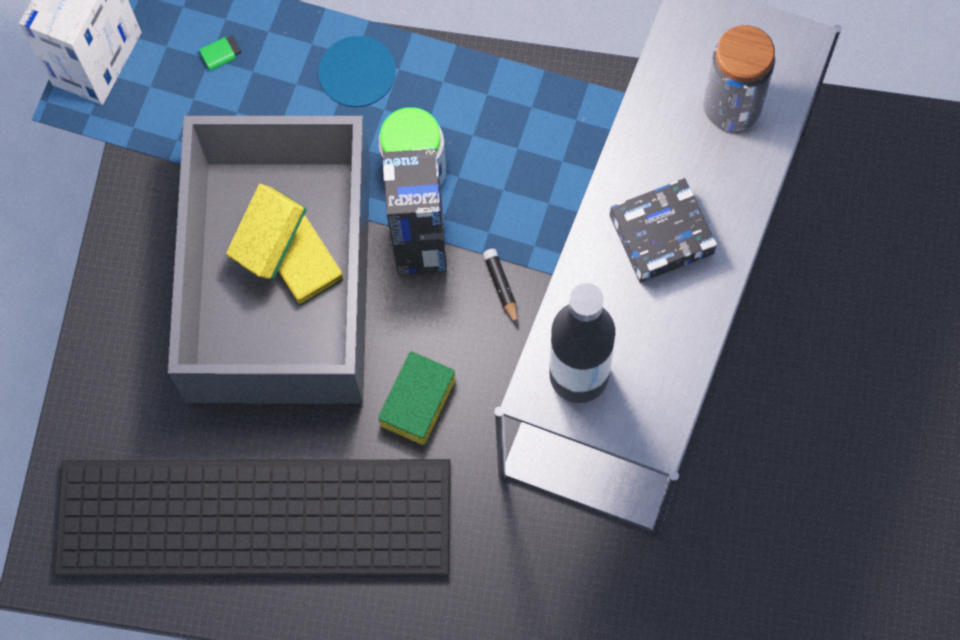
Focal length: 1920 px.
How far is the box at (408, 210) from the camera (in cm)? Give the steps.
Physical size ≈ 5.8 cm
Endpoints: (387, 212), (442, 209)
Size in pixels = √((442 − 387)² + (212 − 209)²) = 55 px
Depth = focal length × physical size ÷ size in pixels = 1920 × 5.8 ÷ 55 = 202.5 cm
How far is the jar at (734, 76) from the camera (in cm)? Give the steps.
Physical size ≈ 5.9 cm
Endpoints: (709, 70), (768, 85)
Size in pixels = √((768 − 709)² + (85 − 70)²) = 61 px
Depth = focal length × physical size ÷ size in pixels = 1920 × 5.9 ÷ 61 = 185.7 cm
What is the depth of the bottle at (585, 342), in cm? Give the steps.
Physical size ≈ 5.8 cm
Endpoints: (550, 341), (614, 344)
Size in pixels = √((614 − 550)² + (344 − 341)²) = 64 px
Depth = focal length × physical size ÷ size in pixels = 1920 × 5.8 ÷ 64 = 174.0 cm
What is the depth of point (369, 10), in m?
2.982
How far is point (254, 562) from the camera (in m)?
2.095
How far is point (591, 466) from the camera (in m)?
2.124
